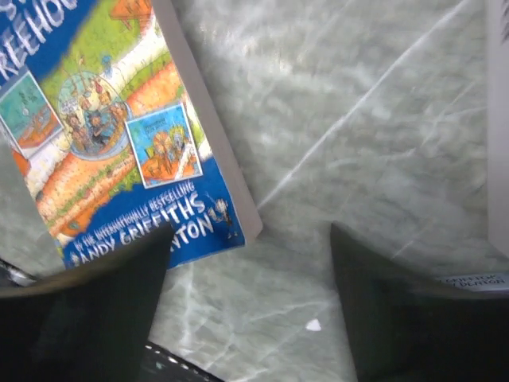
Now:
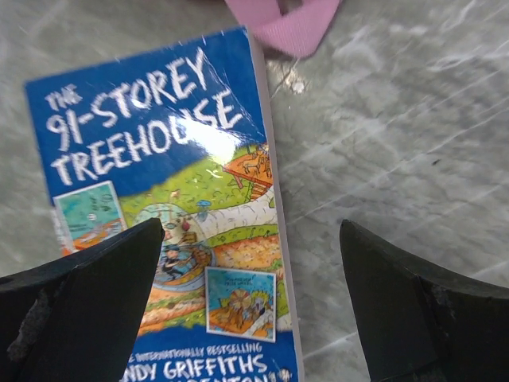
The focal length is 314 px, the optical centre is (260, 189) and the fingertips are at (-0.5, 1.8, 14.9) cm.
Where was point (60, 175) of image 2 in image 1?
out of view
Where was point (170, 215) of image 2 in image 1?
[84, 83]
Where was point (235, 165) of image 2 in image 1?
[119, 9]
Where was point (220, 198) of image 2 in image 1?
[117, 48]
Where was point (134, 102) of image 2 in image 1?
out of view
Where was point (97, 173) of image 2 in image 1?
[18, 68]
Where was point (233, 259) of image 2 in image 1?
[145, 104]
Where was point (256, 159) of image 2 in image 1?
out of view
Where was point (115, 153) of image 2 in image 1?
[25, 42]
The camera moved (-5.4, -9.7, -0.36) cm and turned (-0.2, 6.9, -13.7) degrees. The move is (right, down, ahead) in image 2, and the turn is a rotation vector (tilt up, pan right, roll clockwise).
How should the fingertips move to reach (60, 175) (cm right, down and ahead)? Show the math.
Same point in image 1: out of view, so can't triangulate
Depth ≈ 17.1 cm
Right of the camera = (x − centre x) × depth ÷ focal length = (60 − 260) × 17.1 ÷ 314 = -10.9 cm
Down from the camera = (y − centre y) × depth ÷ focal length = (175 − 189) × 17.1 ÷ 314 = -0.8 cm
Offset = (right, down, depth) − fingertips = (-10.9, -0.8, 17.1) − (-0.5, 1.8, 14.9) = (-10.4, -2.6, 2.2) cm
Between the fingers? no
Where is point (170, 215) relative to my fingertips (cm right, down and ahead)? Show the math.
Same point in image 1: (84, 83)
Lens distortion: small
Without the rotation = (84, 83) rotated by (0.2, -6.9, 13.7) degrees = (64, 28)
Disparity in y = 28 − 215 = -187 px
Pixels from centre = 28 − 189 = -161 px
Depth = (focal length × move down − pixels from centre × move ahead) ÷ disparity = (314 × (-9.7) − (-161) × (-0.36)) ÷ (-187) = (-3045.8 − 57.96) ÷ (-187) = -3103.76 ÷ (-187) = 16.6 cm
Right of the camera = (x − centre x) × depth ÷ focal length = (170 − 260) × 16.6 ÷ 314 = -4.8 cm
Down from the camera = (y − centre y) × depth ÷ focal length = (215 − 189) × 16.6 ÷ 314 = 1.4 cm
Offset = (right, down, depth) − fingertips = (-4.8, 1.4, 16.6) − (-0.5, 1.8, 14.9) = (-4.3, -0.4, 1.7) cm
Between the fingers? maybe
